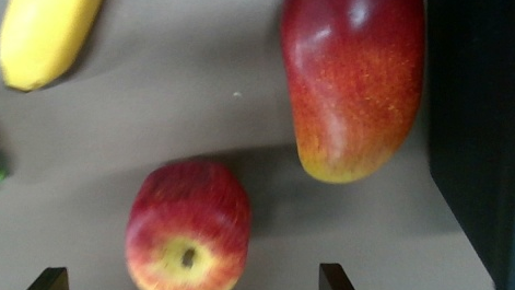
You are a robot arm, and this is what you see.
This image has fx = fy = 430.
The arm brings its fingertips to the small streaky red apple at pixel column 189, row 231 by translating the gripper 0.6 cm to the left, 0.4 cm up and 3.7 cm forward.
